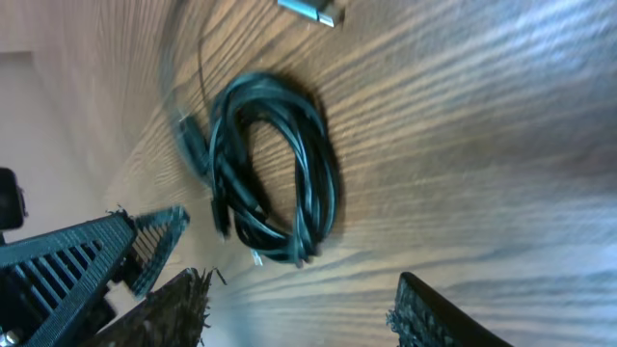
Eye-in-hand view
Q: Am I right that the spot at 51,147 is closer to the camera than the spot at 383,127, or not? Return a boolean.
A: false
Q: Need to know the nearer one: the spot at 324,169 or the spot at 205,17.
A: the spot at 324,169
Q: If I'm looking through this camera, how far away is the spot at 338,143?
A: approximately 6.2 inches
Q: Distance of the spot at 102,233 from the lens?
A: approximately 6.0 inches
Q: How far does the camera sit from the spot at 409,235?
A: approximately 5.9 inches
Q: What's the length of the vector from the spot at 102,233 to the spot at 205,17?
A: approximately 5.6 inches
Q: What is the true 3D distance from the spot at 409,235 to the spot at 383,127?
A: approximately 2.1 inches
